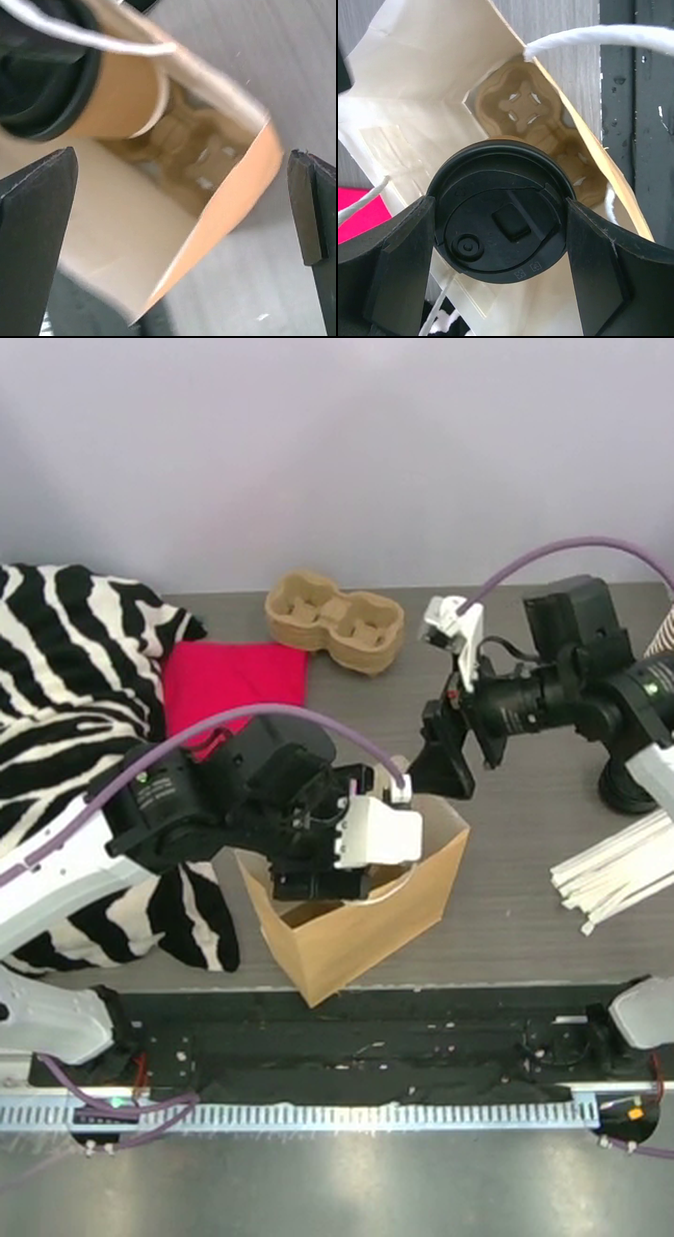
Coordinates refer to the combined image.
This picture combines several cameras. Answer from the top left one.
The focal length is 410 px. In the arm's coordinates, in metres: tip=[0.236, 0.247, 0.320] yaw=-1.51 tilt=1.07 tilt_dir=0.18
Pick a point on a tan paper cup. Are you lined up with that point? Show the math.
Tan paper cup: pixel (121, 99)
Spot straight below the gripper: (245, 179)
Gap right in the picture ≈ -0.057 m
Gap up in the picture ≈ 0.043 m
Picture right, in the arm's axes = (cos(yaw), sin(yaw)) = (cos(-1.51), sin(-1.51)) = (0.061, -0.998)
Picture up, in the arm's axes = (-sin(yaw), cos(yaw)) = (0.998, 0.061)
Move = gap right · picture right + gap up · picture up = -0.057 · (0.061, -0.998) + 0.043 · (0.998, 0.061) = (0.039, 0.060) m
Goal = tip + move = (0.236, 0.247) + (0.039, 0.060) = (0.275, 0.307) m
Length of the move = √(0.039² + 0.060²) = 0.072 m
Lined up (within 0.02 m)? 0.072 ≥ 0.02, so no
